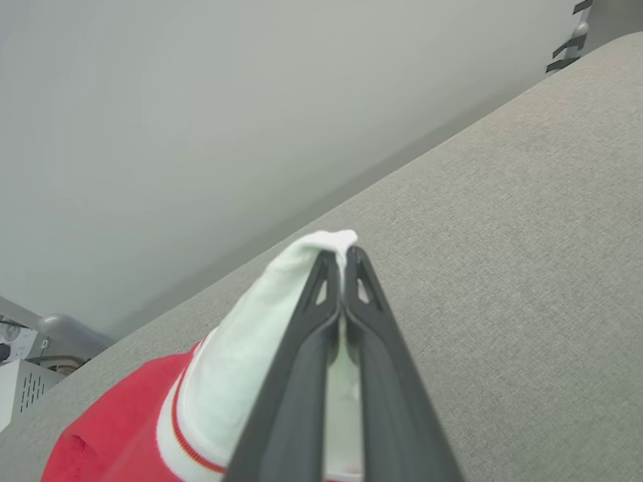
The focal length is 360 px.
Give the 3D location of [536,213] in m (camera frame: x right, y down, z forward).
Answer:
(0.211, -0.027, 0.342)

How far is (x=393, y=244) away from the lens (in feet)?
1.178

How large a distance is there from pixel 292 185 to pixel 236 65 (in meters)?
0.230

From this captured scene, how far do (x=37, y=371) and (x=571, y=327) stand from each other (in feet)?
2.768

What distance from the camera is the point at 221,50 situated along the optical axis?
422 millimetres

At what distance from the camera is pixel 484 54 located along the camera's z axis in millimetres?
650

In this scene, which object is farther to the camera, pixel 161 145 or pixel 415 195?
pixel 161 145

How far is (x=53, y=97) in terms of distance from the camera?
37.0 cm

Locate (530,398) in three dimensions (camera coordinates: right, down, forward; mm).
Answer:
(151, 114, 252)

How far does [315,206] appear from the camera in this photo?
2.266 feet

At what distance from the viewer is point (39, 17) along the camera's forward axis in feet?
1.048

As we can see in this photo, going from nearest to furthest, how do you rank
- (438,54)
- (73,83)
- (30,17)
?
(30,17) < (73,83) < (438,54)

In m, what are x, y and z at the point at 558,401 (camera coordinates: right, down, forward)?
(0.169, 0.115, 0.247)

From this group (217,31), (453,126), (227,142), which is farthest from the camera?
(453,126)

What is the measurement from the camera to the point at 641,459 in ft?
0.721

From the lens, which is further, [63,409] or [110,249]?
[110,249]

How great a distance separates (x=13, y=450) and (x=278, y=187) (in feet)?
1.528

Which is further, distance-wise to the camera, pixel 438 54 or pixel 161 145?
pixel 438 54

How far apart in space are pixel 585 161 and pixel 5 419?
0.904m

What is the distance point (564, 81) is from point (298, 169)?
0.415 meters

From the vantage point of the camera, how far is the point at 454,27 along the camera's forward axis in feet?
1.881

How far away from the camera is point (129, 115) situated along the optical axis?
42.0 cm

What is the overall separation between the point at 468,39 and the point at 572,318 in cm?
53.6
